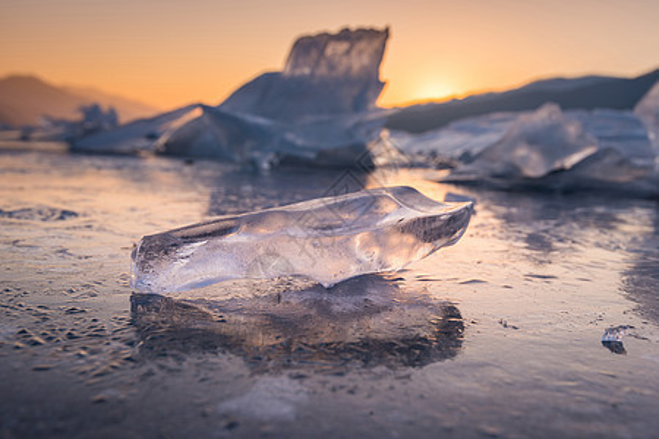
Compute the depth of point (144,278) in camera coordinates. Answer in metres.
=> approximately 0.55 metres
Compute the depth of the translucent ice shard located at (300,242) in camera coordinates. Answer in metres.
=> approximately 0.57 metres
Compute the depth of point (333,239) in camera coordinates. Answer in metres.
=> approximately 0.58 metres
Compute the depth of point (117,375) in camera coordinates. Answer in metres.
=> approximately 0.41 metres
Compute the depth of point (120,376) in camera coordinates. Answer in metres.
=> approximately 0.41 metres
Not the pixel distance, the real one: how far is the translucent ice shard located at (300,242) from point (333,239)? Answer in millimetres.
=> approximately 27 millimetres
